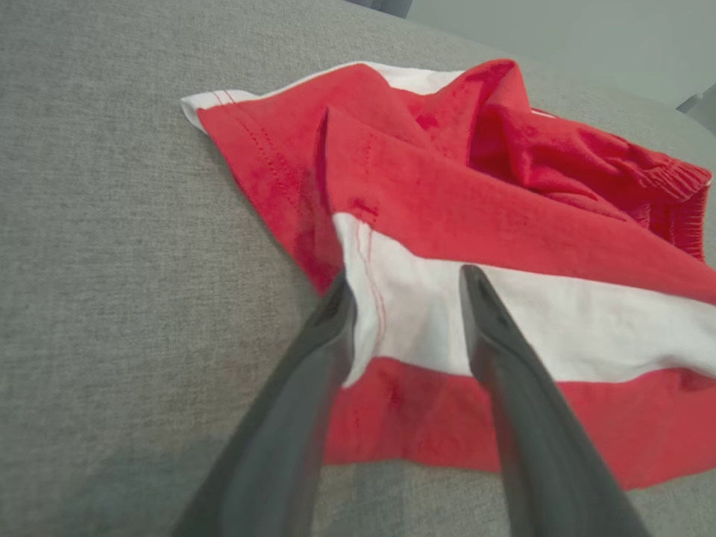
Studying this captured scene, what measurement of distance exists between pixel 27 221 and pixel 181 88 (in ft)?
0.246

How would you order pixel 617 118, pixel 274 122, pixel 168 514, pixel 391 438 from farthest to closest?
pixel 617 118, pixel 274 122, pixel 391 438, pixel 168 514

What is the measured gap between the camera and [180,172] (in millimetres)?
137

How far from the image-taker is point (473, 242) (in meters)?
0.128

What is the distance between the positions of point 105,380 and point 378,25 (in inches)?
9.04

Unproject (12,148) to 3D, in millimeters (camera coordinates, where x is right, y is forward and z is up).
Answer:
(-111, 122, 38)

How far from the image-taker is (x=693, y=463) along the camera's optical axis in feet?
0.495

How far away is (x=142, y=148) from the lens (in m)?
0.136

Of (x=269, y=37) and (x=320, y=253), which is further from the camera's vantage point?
(x=269, y=37)

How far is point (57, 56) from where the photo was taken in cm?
14.1

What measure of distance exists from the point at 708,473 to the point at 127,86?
321 millimetres

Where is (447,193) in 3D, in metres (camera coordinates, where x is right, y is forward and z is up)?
(0.033, 0.128, 0.027)

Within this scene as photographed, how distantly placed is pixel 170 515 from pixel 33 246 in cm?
8.6

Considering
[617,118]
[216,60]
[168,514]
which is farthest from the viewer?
[617,118]

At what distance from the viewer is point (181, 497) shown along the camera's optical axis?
0.102 metres

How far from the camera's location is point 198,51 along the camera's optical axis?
0.536 ft

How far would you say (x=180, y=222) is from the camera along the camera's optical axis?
13.0 cm

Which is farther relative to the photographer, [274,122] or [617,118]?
[617,118]

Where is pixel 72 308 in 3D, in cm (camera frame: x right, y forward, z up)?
(-8.1, 11.1, -1.1)

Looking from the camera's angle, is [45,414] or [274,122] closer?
[45,414]

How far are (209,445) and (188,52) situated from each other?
0.157m

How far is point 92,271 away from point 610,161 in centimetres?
20.4

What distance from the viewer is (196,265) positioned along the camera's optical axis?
0.415 ft
